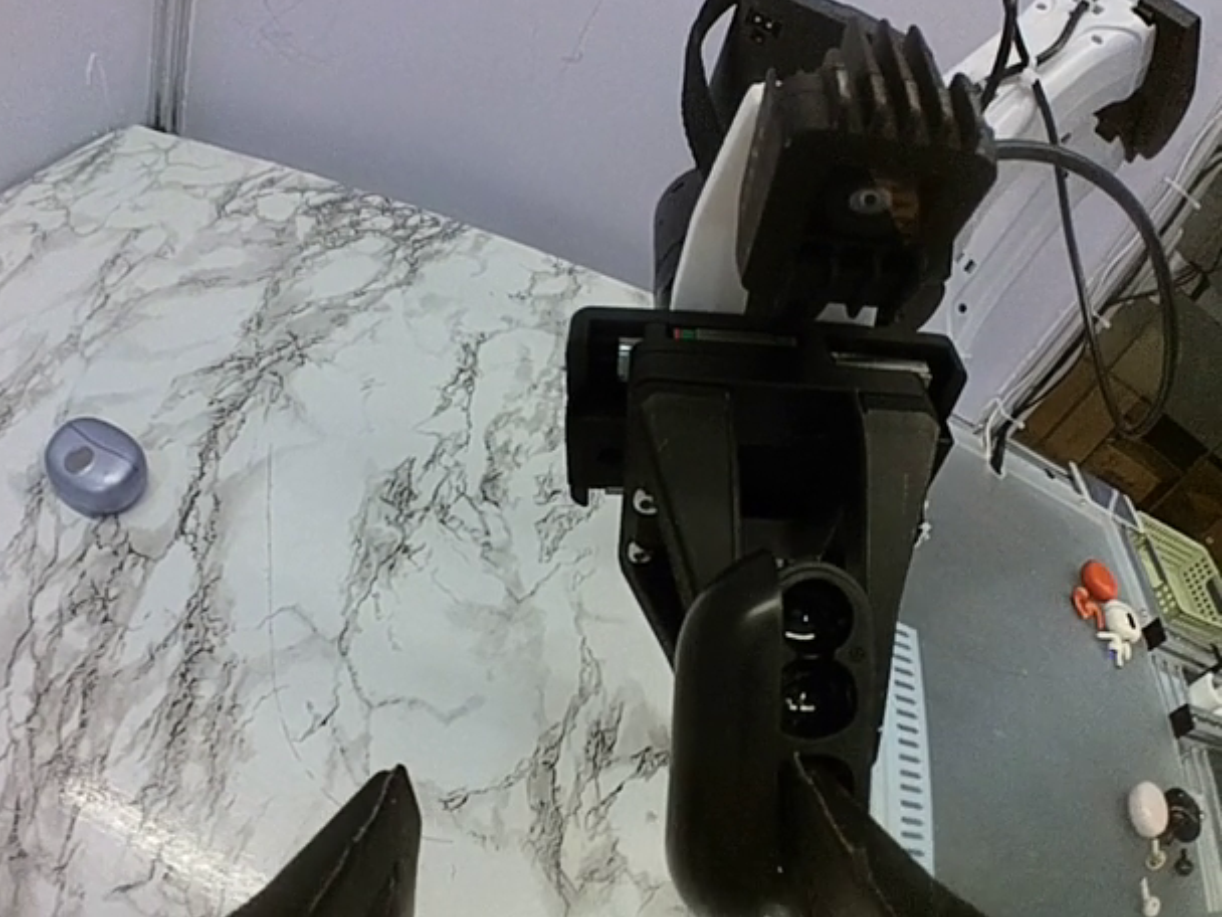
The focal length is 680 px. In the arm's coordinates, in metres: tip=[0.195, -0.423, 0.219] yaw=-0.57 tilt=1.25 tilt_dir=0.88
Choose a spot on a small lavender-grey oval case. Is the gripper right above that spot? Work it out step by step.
Small lavender-grey oval case: at (93, 463)
Where the gripper would land: below the image
Error right in the image ≈ -0.212 m
Error up in the image ≈ 0.173 m
Image right, in the arm's axes = (cos(yaw), sin(yaw)) = (cos(-0.57), sin(-0.57)) = (0.842, -0.540)
Image up, in the arm's axes = (-sin(yaw), cos(yaw)) = (0.540, 0.842)
Move = error right · image right + error up · image up = -0.212 · (0.842, -0.540) + 0.173 · (0.540, 0.842) = (-0.085, 0.260) m
New position = tip + move = (0.195, -0.423) + (-0.085, 0.260) = (0.110, -0.163) m
Length of the move = √((-0.085)² + 0.260²) = 0.274 m
Lined up (within 0.02 m)? 0.274 ≥ 0.02, so no
